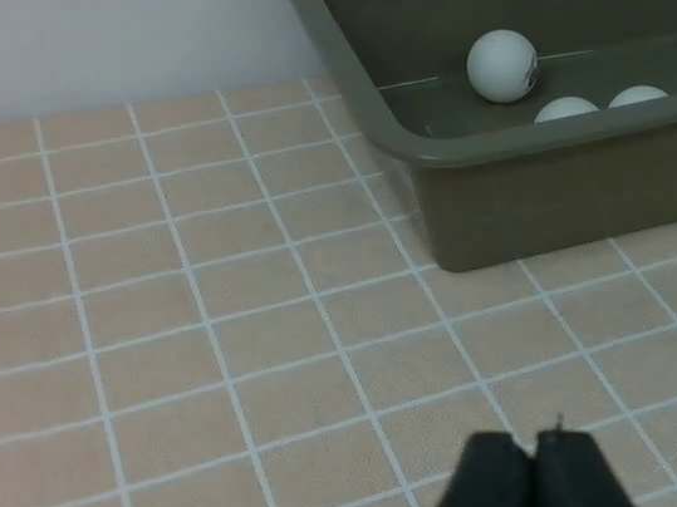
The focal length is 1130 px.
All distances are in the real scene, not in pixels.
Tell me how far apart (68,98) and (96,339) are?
0.20 metres

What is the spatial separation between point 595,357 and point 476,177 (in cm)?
9.3

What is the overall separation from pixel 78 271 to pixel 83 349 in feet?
0.17

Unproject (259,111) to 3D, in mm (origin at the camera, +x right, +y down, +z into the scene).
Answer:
(-43, -79, 641)

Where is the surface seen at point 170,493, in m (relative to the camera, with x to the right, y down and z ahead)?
(-0.061, 0.089, 0.434)

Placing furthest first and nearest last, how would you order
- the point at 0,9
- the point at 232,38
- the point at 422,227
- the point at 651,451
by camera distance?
1. the point at 232,38
2. the point at 0,9
3. the point at 422,227
4. the point at 651,451

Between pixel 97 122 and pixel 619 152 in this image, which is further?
pixel 97 122

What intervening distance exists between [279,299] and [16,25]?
0.22 meters

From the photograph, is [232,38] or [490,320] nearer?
[490,320]

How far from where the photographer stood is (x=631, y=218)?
0.53 metres

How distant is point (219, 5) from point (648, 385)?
1.061ft

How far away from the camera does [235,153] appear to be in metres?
0.61

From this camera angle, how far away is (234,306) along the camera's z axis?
0.51m

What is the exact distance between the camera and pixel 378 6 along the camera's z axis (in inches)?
24.46

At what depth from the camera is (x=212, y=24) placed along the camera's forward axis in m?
0.64

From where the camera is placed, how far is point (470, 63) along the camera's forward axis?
62.1 cm

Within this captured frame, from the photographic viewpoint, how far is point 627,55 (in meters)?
0.67

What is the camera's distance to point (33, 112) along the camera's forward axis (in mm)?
650

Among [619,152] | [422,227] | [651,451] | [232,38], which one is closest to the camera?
[651,451]

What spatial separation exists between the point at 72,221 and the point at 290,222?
0.337 ft

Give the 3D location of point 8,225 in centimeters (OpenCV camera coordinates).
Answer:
(-15.4, -1.4, 56.8)

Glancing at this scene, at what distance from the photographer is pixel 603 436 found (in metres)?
0.44

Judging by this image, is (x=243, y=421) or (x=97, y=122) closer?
(x=243, y=421)
